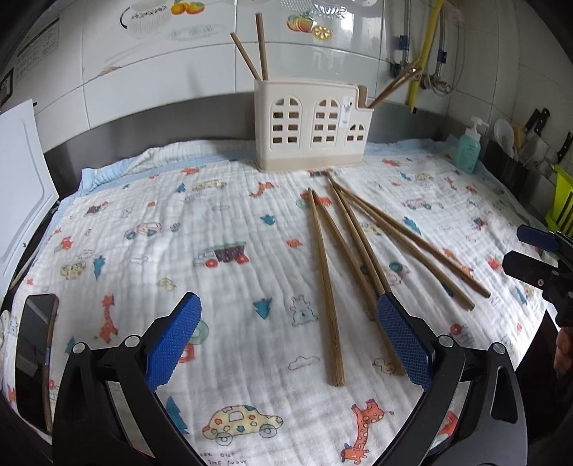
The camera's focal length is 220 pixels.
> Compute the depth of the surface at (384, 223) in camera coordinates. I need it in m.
0.242 m.
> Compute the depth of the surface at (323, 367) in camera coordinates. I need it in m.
0.130 m.
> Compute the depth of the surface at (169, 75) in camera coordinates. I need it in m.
0.294 m.
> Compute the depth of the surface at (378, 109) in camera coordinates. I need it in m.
0.444 m.
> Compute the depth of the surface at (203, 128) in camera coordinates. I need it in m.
0.372 m.
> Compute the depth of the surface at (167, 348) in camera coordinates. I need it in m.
0.070 m.
